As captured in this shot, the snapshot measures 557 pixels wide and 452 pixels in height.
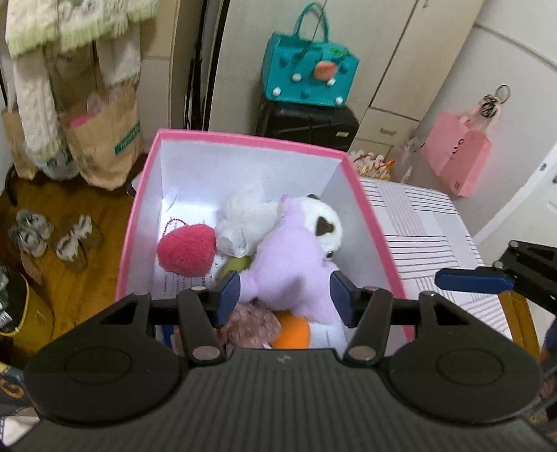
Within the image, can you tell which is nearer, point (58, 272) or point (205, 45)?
point (58, 272)

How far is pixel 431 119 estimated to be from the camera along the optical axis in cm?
108.8

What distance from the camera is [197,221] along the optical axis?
11.94 inches

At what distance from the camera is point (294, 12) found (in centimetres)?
69.0

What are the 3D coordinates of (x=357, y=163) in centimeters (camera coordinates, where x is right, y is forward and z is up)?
(41.3, 131.2, 32.0)

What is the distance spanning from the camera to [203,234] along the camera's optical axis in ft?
0.827

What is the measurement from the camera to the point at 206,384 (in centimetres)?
4.8

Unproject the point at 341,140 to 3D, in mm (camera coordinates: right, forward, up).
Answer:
(231, 925, 314)

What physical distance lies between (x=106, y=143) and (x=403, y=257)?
929mm

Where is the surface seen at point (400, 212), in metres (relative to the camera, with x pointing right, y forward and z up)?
(0.212, 0.427, 0.022)

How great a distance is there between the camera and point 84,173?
2.570ft

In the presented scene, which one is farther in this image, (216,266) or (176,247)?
(216,266)

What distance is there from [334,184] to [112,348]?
0.908 ft

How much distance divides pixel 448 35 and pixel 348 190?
1.140 metres

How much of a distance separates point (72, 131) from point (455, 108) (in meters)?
1.547

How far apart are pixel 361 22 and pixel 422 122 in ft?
2.119

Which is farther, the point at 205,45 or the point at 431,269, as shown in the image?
the point at 205,45

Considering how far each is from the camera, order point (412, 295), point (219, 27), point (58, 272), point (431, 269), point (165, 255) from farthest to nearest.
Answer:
1. point (58, 272)
2. point (219, 27)
3. point (431, 269)
4. point (412, 295)
5. point (165, 255)

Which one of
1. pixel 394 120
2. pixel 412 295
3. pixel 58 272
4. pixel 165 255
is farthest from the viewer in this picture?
pixel 394 120

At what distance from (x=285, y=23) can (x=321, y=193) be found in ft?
2.524

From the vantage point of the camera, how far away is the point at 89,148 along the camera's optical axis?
703mm

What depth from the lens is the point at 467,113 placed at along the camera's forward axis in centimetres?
83.2

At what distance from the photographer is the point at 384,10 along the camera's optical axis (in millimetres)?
686
